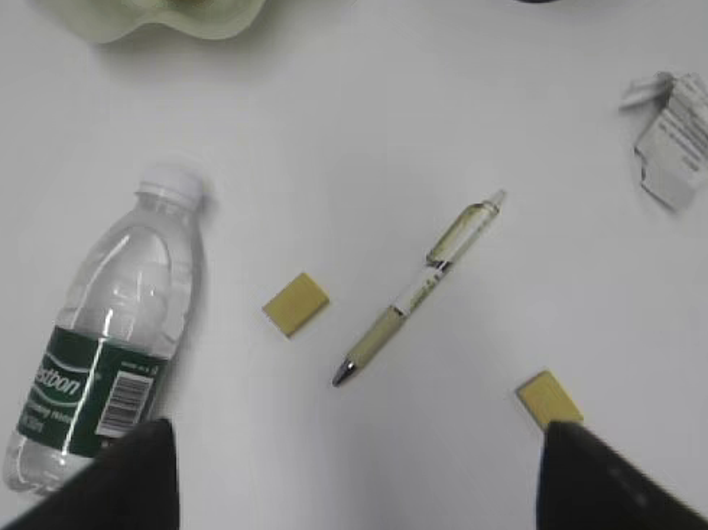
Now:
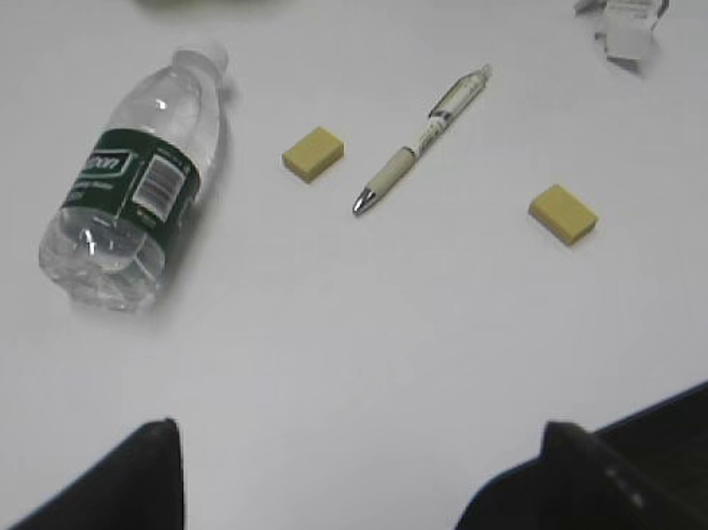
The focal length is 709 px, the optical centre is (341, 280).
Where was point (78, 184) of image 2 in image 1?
[35, 404]
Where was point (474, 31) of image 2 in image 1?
[497, 123]
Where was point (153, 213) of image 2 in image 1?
[119, 437]
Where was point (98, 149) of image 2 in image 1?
[55, 357]
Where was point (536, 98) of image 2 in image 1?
[550, 237]
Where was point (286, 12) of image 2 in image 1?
[277, 71]
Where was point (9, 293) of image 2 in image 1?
out of view
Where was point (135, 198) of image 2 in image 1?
[98, 430]
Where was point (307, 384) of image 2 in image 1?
out of view
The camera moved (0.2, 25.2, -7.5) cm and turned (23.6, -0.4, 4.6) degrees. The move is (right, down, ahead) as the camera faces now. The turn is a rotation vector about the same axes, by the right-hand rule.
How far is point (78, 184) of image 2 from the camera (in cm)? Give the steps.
In image 1: (35, 404)
Lens distortion: small
With the camera's turn undone = (35, 404) rotated by (-23.6, 0.4, -4.6) degrees = (10, 780)
Parallax in y = 780 - 184 = 596 px
Pixels from centre = 780 - 280 = 500 px
Depth = (focal length * move down - pixels from centre * move ahead) / parallax = (709 * 25.2 - 500 * (-7.5)) / 596 = (17866.8 - (-3750)) / 596 = 21616.8 / 596 = 36.3 cm
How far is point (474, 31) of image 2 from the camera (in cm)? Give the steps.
In image 1: (497, 123)
Lens distortion: small
With the camera's turn undone = (497, 123) rotated by (-23.6, 0.4, -4.6) degrees = (500, 407)
Parallax in y = 407 - 31 = 376 px
Pixels from centre = 407 - 280 = 127 px
Depth = (focal length * move down - pixels from centre * move ahead) / parallax = (709 * 25.2 - 127 * (-7.5)) / 376 = (17866.8 - (-952.5)) / 376 = 18819.3 / 376 = 50.1 cm
